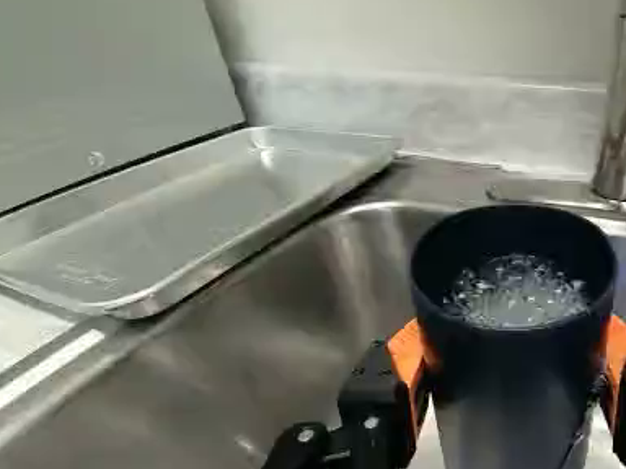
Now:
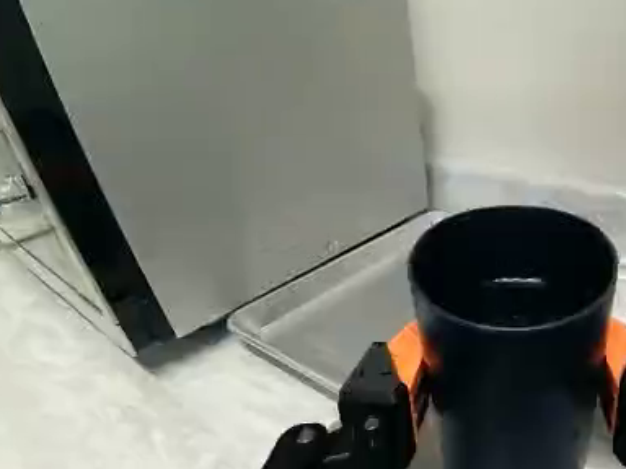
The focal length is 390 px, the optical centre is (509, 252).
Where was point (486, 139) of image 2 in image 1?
[298, 34]
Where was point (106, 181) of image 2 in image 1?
out of view
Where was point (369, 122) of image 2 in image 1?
[116, 3]
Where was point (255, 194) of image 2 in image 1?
out of view
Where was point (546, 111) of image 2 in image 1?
out of view
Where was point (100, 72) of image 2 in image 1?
out of view
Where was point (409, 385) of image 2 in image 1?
on the gripper
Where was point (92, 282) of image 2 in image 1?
out of view
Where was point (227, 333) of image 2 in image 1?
out of view
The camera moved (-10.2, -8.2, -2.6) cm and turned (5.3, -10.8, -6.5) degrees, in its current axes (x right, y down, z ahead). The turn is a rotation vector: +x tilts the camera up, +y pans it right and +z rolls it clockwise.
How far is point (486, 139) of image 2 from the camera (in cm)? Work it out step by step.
Same point in image 1: (298, 34)
Lens distortion: small
Without the rotation = (298, 34) rotated by (-5.3, 10.8, 6.5) degrees = (413, 77)
Parallax in x = 413 - 486 = -73 px
Pixels from centre = 413 - 509 = -96 px
Depth = (focal length * move right - pixels from centre * move ahead) / parallax = (390 * (-10.2) - (-96) * (-2.6)) / (-73) = (-3978 - 249.6) / (-73) = -4227.6 / (-73) = 57.9 cm
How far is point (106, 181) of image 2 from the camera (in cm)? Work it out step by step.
Same point in image 1: out of view, so can't triangulate
Depth by eye: about 26.9 cm
